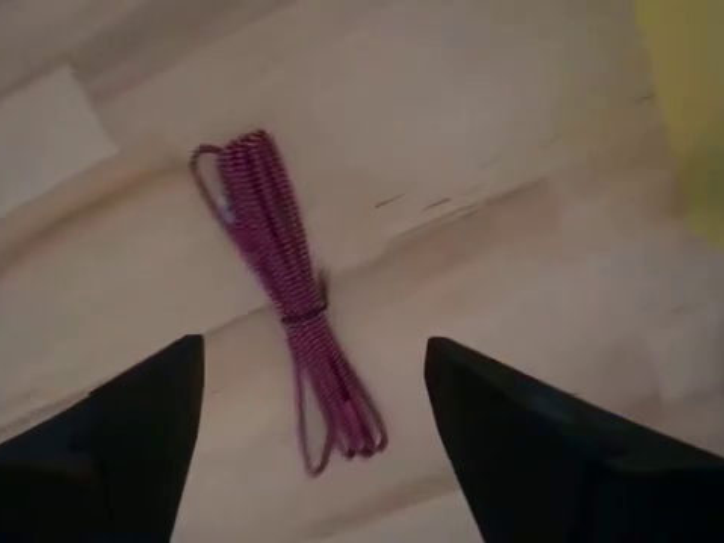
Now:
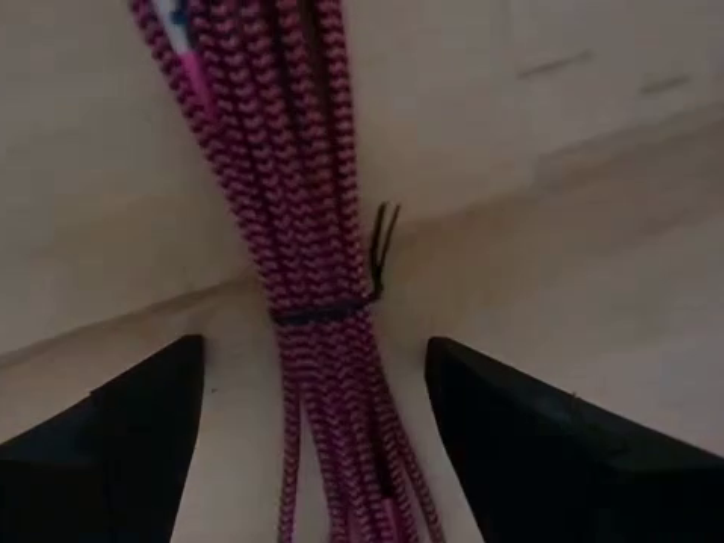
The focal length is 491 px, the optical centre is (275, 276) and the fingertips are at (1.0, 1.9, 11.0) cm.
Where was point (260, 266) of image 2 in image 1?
[270, 297]
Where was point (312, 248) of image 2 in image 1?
[291, 286]
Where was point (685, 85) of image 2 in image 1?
[450, 201]
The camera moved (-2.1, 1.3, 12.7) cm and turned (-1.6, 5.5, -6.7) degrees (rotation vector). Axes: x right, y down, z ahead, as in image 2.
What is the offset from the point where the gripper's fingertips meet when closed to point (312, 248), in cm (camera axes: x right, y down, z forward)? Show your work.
Same point in image 1: (291, 286)
Lens distortion: small
Corrected for the turn = (291, 286) rotated by (1.6, -5.5, 6.7) degrees = (243, 271)
Shift in x = 243 - 312 = -69 px
Pixels from centre = 243 - 275 = -32 px
Depth = (focal length * move right - pixels from centre * move ahead) / shift = (491 * (-2.1) - (-32) * 12.7) / (-69) = (-1031.1 - (-406.4)) / (-69) = -624.7 / (-69) = 9.1 cm
Right of the camera = (x - centre x) * depth / focal length = (312 - 275) * 9.1 / 491 = 0.7 cm
Down from the camera = (y - centre y) * depth / focal length = (248 - 276) * 9.1 / 491 = -0.5 cm
Offset = (right, down, depth) - fingertips = (0.7, -0.5, 9.1) - (1.0, 1.9, 11.0) = (-0.3, -2.4, -1.9) cm
Between the fingers? no
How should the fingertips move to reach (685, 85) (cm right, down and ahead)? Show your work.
Same point in image 1: (450, 201)
Lens distortion: small
Corrected for the turn = (450, 201) rotated by (1.6, -5.5, 6.7) degrees = (407, 207)
Shift in x = 407 - 685 = -278 px
Pixels from centre = 407 - 275 = 132 px
Depth = (focal length * move right - pixels from centre * move ahead) / shift = (491 * (-2.1) - 132 * 12.7) / (-278) = (-1031.1 - 1676.4) / (-278) = -2707.5 / (-278) = 9.7 cm
Right of the camera ≈ 8.3 cm
Down from the camera ≈ -3.9 cm
Offset = (right, down, depth) - fingertips = (8.3, -3.9, 9.7) - (1.0, 1.9, 11.0) = (7.3, -5.8, -1.3) cm
Between the fingers? no
